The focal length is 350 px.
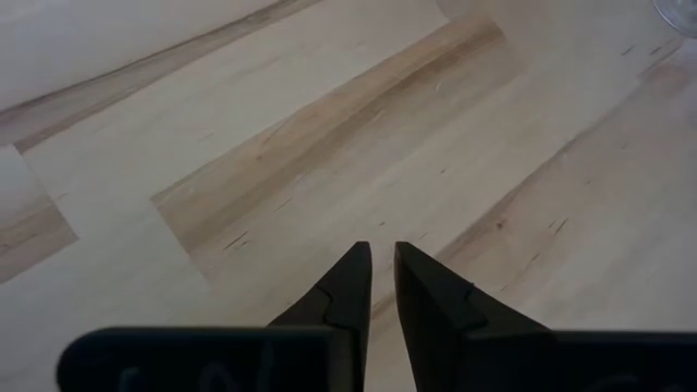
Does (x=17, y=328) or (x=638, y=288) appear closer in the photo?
(x=17, y=328)

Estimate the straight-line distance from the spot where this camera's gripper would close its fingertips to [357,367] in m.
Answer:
0.043

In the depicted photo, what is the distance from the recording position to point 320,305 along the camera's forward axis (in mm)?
67

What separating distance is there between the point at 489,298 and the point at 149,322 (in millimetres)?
129

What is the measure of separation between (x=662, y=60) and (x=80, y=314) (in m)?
0.349

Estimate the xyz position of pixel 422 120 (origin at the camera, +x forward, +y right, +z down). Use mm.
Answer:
(181, 36, -41)

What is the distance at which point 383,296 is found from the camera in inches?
6.28

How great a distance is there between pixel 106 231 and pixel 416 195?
134 millimetres

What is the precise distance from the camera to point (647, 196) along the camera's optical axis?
20.4 cm

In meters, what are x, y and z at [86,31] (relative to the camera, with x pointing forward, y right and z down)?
(0.151, -0.114, -0.073)

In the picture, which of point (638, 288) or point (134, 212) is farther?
point (638, 288)

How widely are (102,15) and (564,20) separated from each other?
252mm

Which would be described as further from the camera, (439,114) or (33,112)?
(439,114)

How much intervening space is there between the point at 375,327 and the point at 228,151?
10.1 cm

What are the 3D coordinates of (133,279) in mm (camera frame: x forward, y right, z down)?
(138, -86, 32)

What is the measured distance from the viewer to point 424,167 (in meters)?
0.176

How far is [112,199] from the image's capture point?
14.1cm

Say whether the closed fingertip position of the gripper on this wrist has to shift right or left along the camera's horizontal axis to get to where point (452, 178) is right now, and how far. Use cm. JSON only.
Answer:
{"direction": "right", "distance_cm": 4.1}

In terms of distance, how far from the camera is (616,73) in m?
0.218

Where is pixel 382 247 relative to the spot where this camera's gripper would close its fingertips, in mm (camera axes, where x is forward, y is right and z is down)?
(54, 4, 3)

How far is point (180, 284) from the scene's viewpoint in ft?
0.464

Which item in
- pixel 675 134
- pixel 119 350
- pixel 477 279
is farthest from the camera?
pixel 675 134

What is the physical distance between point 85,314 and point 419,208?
14.5 cm

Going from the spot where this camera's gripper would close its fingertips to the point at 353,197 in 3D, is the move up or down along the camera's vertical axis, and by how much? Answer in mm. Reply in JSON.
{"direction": "up", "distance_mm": 20}

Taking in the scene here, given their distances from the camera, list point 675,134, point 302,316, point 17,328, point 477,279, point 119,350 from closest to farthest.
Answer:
point 119,350 → point 302,316 → point 17,328 → point 477,279 → point 675,134

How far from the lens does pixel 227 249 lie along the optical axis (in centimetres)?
14.8

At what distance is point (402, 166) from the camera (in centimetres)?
17.4
